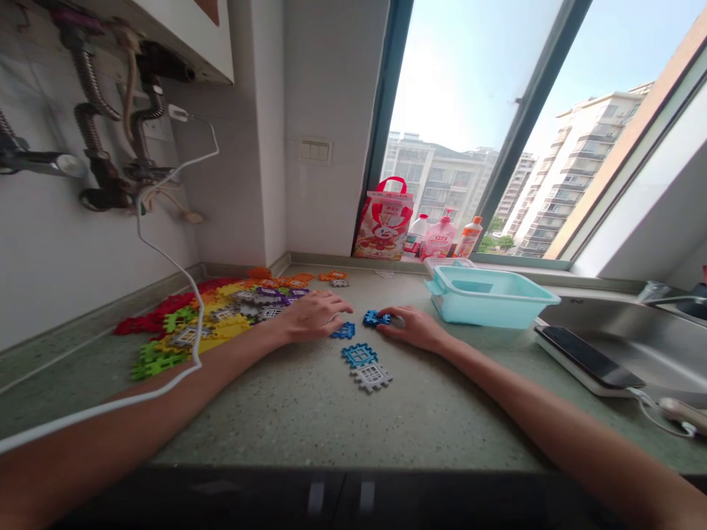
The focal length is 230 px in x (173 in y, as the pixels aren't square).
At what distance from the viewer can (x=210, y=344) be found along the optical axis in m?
0.375

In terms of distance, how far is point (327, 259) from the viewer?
81.9 cm

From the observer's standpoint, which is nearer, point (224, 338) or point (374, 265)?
point (224, 338)

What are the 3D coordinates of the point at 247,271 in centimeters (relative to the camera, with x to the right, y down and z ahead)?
(-27.9, 2.3, 62.6)

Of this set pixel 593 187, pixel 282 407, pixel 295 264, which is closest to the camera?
pixel 282 407

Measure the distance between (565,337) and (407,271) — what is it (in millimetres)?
459

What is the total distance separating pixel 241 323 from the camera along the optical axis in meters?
0.430

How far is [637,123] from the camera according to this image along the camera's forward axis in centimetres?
68.7

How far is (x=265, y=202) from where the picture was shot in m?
0.549

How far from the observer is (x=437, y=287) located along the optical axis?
52.5cm

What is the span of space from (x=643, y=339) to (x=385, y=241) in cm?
93.7

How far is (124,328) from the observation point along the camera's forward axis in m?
0.427

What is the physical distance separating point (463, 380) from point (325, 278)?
45.6cm

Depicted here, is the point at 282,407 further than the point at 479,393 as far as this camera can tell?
No

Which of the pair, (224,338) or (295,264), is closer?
(224,338)

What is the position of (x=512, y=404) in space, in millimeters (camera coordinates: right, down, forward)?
(208, 239, 287)

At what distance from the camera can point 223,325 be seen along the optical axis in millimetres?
415

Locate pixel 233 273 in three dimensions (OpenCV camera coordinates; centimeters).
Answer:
(-32.3, 3.1, 63.7)

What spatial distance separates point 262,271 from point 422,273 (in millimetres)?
509

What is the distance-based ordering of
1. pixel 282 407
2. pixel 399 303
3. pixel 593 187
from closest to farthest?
1. pixel 282 407
2. pixel 399 303
3. pixel 593 187

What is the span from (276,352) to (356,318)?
0.173 metres

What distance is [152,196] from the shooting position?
1.431 feet

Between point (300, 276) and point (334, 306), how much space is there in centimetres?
29.6
